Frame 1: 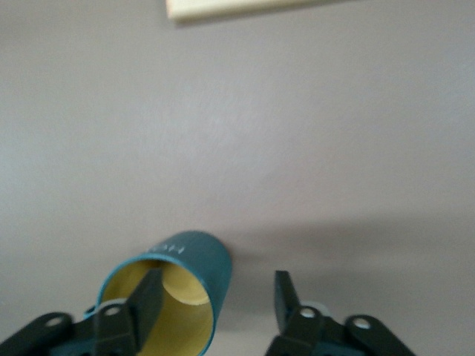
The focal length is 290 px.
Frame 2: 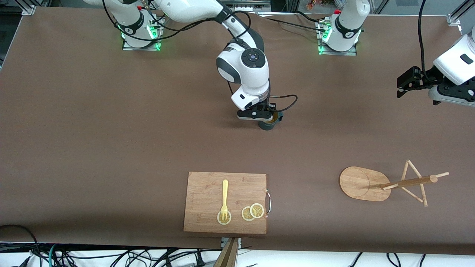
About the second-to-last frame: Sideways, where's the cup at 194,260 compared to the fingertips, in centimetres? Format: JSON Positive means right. {"right_cm": -2.1}
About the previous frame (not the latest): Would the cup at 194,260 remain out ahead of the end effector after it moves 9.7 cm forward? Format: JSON {"result": false}
